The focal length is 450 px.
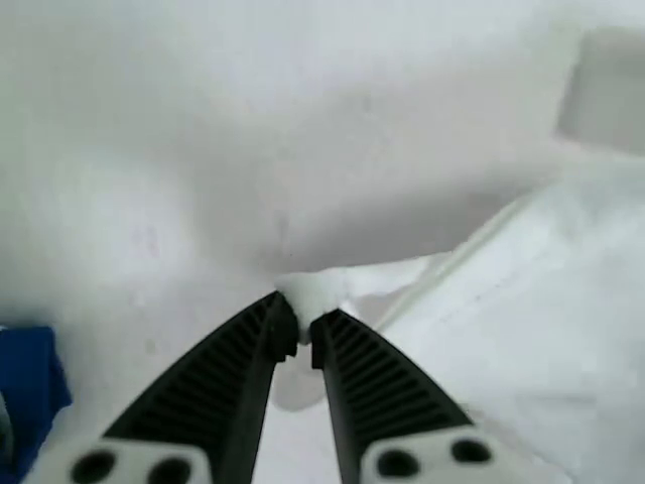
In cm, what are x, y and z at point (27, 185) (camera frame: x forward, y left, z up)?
(17.0, 11.0, 2.2)

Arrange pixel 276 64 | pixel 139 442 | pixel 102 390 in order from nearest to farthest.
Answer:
pixel 139 442
pixel 276 64
pixel 102 390

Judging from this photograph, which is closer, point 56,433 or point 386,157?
point 386,157

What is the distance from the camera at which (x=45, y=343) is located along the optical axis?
0.592 ft

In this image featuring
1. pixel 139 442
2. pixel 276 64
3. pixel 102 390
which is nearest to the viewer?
pixel 139 442

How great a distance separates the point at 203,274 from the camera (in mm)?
184

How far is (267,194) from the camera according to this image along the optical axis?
0.17m

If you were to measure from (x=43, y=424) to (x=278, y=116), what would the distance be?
0.525 feet

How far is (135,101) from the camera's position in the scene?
16.1cm

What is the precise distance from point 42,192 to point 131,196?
3.3cm

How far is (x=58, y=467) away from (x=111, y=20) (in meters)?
0.14

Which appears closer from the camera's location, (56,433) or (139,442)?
(139,442)

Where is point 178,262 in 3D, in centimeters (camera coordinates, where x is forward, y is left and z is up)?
(18.2, 5.7, -0.7)

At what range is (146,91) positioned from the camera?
0.16 meters

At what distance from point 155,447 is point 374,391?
0.04 metres

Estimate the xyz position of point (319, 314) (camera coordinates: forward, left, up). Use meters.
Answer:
(0.133, 0.001, -0.020)

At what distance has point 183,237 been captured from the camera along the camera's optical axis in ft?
0.58

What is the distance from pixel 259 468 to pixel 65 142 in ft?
0.55

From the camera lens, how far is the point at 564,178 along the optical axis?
16.6cm

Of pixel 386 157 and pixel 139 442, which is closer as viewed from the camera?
pixel 139 442

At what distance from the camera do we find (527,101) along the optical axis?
16.1 centimetres

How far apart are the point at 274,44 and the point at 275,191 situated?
50 mm

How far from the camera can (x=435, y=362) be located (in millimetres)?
173
